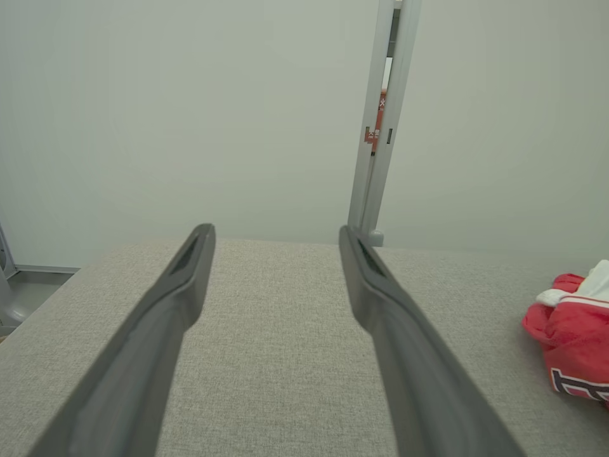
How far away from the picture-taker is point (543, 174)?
2.602ft

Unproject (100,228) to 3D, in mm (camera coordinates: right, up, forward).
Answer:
(-542, -2, 766)

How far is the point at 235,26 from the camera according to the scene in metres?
0.60

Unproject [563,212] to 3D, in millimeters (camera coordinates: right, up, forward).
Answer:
(649, 40, 843)

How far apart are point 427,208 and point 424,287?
1.534 ft

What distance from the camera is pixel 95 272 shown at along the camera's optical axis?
0.38m

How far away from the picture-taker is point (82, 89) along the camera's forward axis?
617 mm

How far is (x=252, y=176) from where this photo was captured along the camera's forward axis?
0.74 metres

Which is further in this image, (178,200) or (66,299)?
(178,200)

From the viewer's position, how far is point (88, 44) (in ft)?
1.91

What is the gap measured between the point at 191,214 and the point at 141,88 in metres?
0.32

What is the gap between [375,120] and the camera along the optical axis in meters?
0.71

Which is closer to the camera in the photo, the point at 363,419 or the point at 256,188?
the point at 363,419

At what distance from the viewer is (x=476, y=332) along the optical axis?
325 millimetres

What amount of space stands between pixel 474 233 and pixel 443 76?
0.40m

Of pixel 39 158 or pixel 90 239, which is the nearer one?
pixel 39 158

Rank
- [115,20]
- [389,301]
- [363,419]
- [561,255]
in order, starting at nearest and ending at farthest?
[389,301]
[363,419]
[115,20]
[561,255]

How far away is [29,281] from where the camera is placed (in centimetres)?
81.8

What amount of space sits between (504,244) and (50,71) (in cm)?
117.5

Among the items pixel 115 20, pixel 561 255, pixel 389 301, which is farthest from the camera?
pixel 561 255

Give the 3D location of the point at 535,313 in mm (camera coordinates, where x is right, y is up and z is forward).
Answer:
(216, -80, 316)

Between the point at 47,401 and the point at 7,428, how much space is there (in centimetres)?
2.8

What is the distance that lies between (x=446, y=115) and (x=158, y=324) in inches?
30.90
